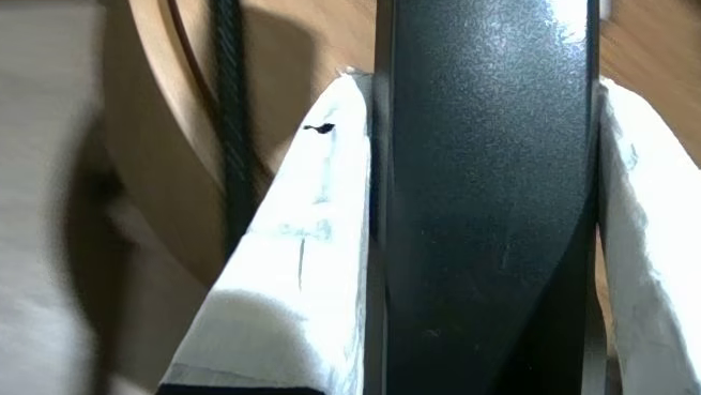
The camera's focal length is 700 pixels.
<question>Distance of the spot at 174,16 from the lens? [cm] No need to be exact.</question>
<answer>Somewhere near 30 cm.</answer>
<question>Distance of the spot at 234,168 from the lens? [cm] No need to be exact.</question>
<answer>Somewhere near 29 cm.</answer>
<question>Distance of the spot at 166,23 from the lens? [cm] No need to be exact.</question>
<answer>Somewhere near 30 cm.</answer>
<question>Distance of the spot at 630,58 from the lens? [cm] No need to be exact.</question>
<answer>Somewhere near 40 cm.</answer>
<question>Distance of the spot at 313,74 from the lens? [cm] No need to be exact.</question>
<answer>Somewhere near 33 cm.</answer>
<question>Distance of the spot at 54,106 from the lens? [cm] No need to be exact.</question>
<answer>Somewhere near 80 cm.</answer>
